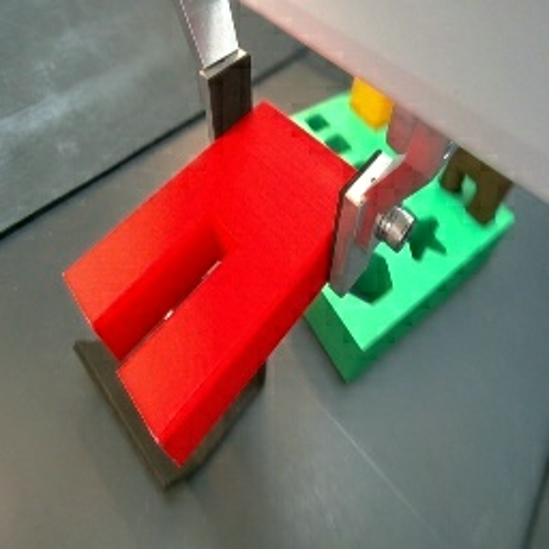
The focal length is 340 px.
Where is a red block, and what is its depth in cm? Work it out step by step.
Position in the image: (196, 290)
Edge pixels: (135, 211), (283, 331)
Size in pixels = sqrt((283 - 135)^2 + (331 - 211)^2) = 191 px
True size: about 7.3 cm
Depth = focal length * true size / size in pixels = 340 * 7.3 / 191 = 13.0 cm
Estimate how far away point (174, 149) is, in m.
0.453
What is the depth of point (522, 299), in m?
0.369
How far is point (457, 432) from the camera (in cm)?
29.3
